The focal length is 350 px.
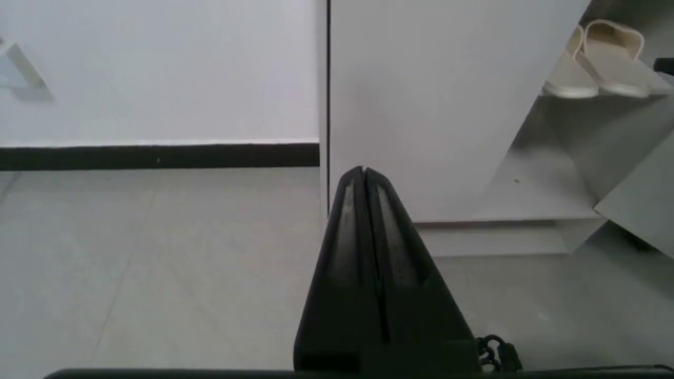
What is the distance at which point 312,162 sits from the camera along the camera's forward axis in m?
0.863

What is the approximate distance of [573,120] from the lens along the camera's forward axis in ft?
2.304

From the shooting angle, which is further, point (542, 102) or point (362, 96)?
point (542, 102)

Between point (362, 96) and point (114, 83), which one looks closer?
point (362, 96)

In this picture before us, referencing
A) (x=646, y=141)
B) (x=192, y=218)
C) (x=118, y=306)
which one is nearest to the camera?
(x=646, y=141)

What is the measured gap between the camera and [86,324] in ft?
2.095

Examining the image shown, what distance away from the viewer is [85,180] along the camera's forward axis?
838mm

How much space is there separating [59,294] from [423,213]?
2.386ft

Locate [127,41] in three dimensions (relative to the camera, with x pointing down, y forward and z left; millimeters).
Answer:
(-289, 640, 387)

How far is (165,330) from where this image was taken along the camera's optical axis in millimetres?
634

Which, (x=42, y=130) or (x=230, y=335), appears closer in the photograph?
(x=230, y=335)

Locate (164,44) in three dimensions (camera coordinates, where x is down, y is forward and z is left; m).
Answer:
(-0.285, 0.646, 0.319)

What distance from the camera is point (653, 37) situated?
521 millimetres

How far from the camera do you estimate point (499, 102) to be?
431 millimetres

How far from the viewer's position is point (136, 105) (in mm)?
738

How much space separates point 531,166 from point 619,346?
1.265 ft

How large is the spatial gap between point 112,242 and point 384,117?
0.659 meters

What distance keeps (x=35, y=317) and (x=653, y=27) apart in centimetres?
119.1

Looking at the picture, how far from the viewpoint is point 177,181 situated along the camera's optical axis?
33.07 inches

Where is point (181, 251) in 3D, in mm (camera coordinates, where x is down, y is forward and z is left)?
(123, 733, 324)

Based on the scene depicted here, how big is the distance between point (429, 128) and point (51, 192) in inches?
34.93

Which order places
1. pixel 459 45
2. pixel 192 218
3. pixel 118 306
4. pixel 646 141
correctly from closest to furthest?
pixel 459 45
pixel 646 141
pixel 118 306
pixel 192 218

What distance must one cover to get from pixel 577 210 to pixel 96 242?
39.18 inches
